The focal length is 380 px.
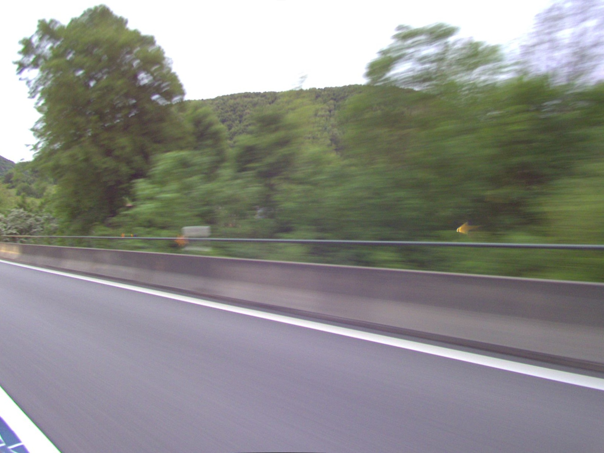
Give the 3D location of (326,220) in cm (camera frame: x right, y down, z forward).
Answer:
(140, -33, 2193)

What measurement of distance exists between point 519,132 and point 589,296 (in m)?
20.0

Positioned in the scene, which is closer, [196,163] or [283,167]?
[196,163]

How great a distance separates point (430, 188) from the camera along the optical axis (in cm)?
2103

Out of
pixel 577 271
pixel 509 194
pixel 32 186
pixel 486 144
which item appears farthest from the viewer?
pixel 32 186

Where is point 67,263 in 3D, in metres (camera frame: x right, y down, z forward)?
(-8.61, 1.32, 13.43)

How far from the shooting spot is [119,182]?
28375mm

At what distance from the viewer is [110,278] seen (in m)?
10.9

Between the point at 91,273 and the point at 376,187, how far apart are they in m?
11.2

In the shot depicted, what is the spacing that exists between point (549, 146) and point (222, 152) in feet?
79.5

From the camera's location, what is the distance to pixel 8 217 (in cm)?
3947

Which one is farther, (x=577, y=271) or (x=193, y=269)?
(x=577, y=271)

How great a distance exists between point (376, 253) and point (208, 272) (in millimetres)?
10119

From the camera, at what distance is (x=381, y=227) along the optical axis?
660 inches

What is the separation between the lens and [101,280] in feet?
35.4

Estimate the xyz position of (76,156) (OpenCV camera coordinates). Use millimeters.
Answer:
(-13060, -3936, 21124)

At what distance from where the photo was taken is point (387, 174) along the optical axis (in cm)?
1714

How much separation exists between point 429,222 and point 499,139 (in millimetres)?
6348

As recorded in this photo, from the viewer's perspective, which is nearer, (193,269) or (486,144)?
(193,269)

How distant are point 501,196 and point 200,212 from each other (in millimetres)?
14683

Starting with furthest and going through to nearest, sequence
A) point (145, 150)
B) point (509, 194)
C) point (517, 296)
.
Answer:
point (145, 150) > point (509, 194) > point (517, 296)

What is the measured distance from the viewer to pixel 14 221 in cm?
4109

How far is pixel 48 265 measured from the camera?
1459cm
